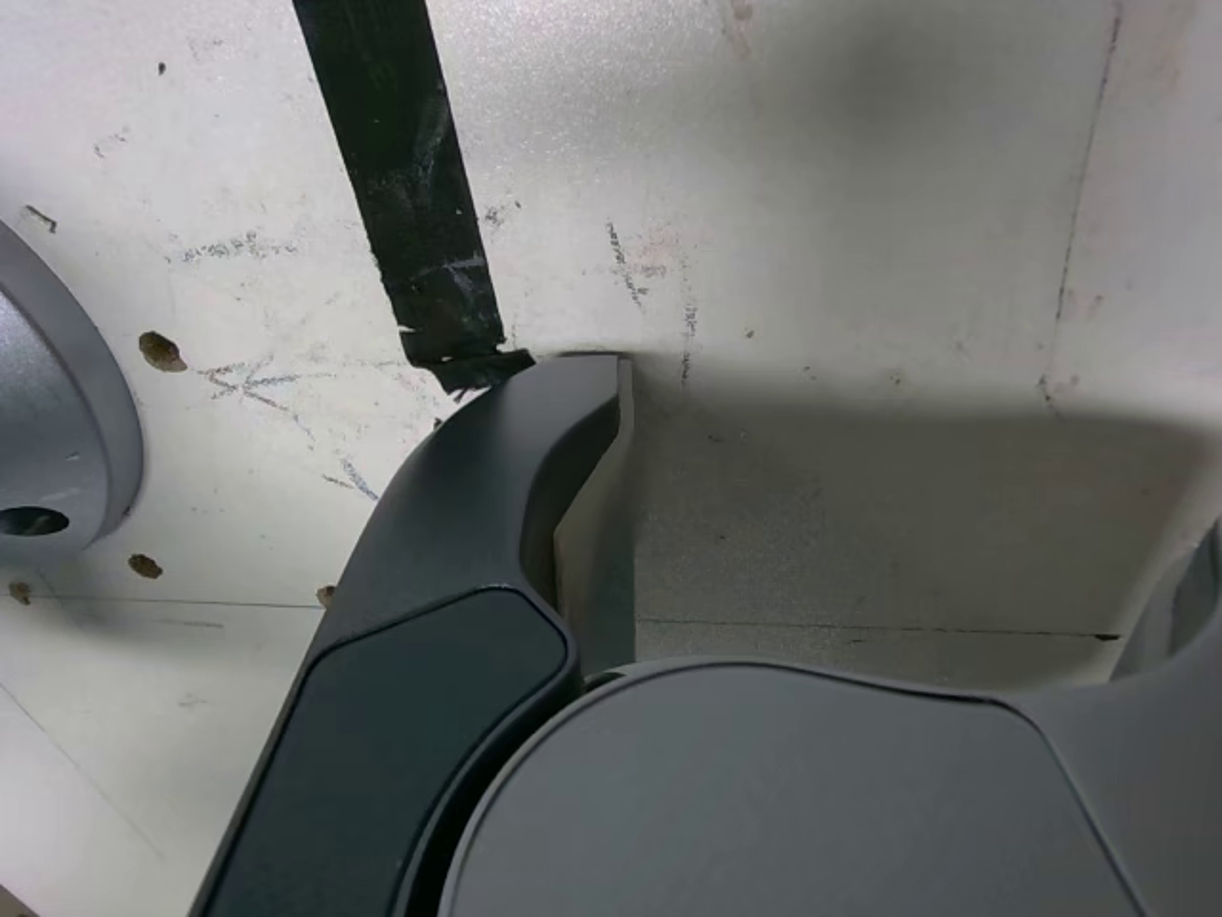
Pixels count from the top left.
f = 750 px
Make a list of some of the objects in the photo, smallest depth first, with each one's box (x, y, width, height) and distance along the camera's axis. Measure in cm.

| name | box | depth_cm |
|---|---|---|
| black tape strip | [294, 0, 239, 392] | 11.0 |
| round grey metal base | [0, 224, 143, 340] | 15.2 |

